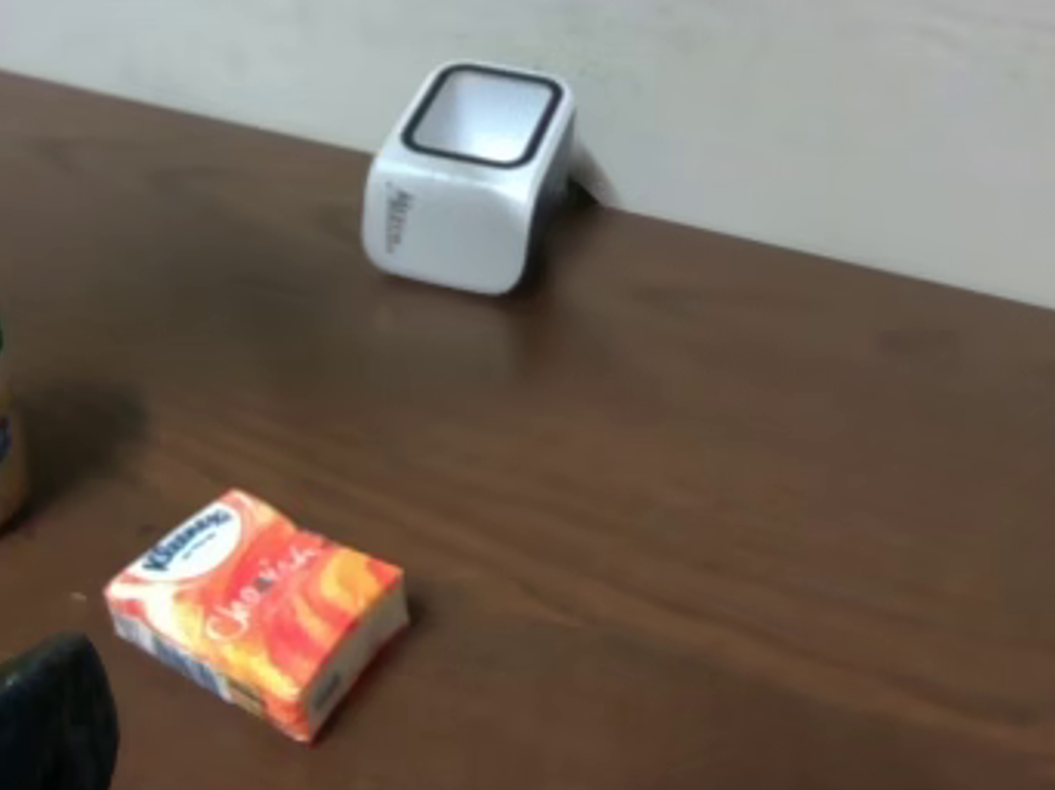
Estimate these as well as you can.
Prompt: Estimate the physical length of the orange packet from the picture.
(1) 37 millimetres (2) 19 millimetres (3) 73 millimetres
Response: 3

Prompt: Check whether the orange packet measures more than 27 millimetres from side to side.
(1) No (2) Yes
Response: 2

